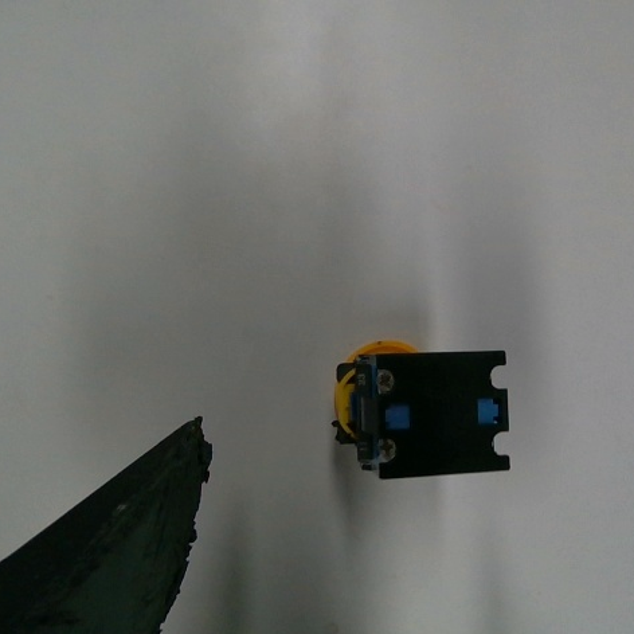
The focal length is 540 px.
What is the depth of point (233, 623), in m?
0.180
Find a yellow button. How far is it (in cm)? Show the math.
Pixel: (439, 413)
Endpoints: (418, 352), (422, 476)
Span in pixels = √((422 − 418)² + (476 − 352)²) = 124 px
True span ≈ 2.8 cm
Distance from the camera = focal length × true span ÷ span in pixels = 540 × 2.8 ÷ 124 = 12.2 cm
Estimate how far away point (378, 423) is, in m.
0.120
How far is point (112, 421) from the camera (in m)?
0.180
